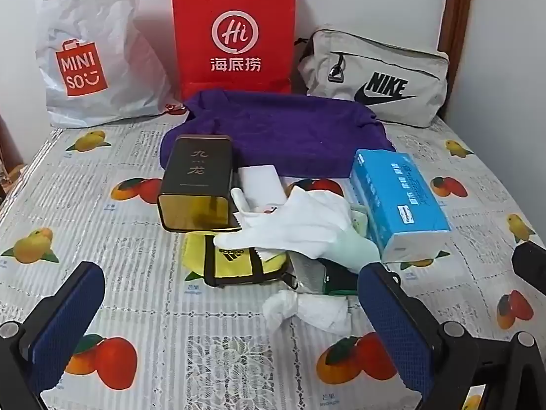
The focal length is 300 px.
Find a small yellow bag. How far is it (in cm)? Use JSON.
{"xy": [216, 266], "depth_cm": 29.2}
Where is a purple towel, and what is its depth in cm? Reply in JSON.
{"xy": [312, 136], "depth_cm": 51.4}
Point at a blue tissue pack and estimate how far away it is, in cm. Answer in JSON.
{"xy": [408, 228], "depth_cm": 28.4}
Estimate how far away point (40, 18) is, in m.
0.382
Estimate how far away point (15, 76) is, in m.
0.610
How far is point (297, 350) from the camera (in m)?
0.240
